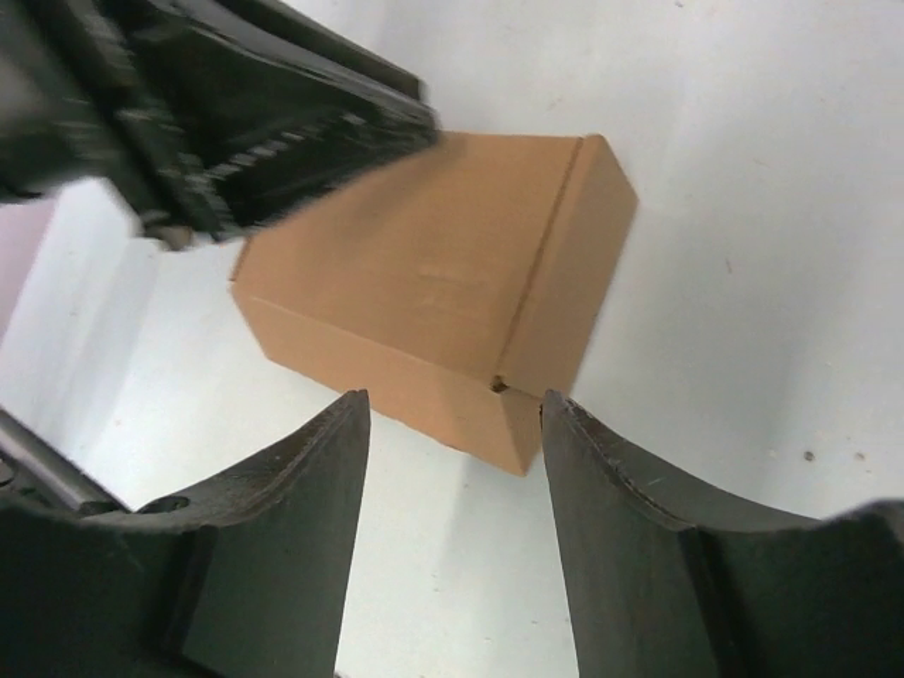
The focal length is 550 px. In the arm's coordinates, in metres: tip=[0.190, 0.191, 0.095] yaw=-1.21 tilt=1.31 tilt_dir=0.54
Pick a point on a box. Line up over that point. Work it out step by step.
Box: pixel (441, 286)
Where the gripper would land: (580, 449)
Offset right in the image ≈ -0.025 m
Offset up in the image ≈ 0.054 m
Image right, in the arm's axes = (cos(yaw), sin(yaw)) = (cos(-1.21), sin(-1.21)) = (0.353, -0.936)
Image up, in the arm's axes = (-sin(yaw), cos(yaw)) = (0.936, 0.353)
Move = offset right · image right + offset up · image up = -0.025 · (0.353, -0.936) + 0.054 · (0.936, 0.353) = (0.042, 0.042) m
Goal = tip + move = (0.190, 0.191) + (0.042, 0.042) = (0.232, 0.233) m
Length of the move = √(0.042² + 0.042²) = 0.059 m
Lined up already (within 0.02 m)? 0.059 ≥ 0.02, so no
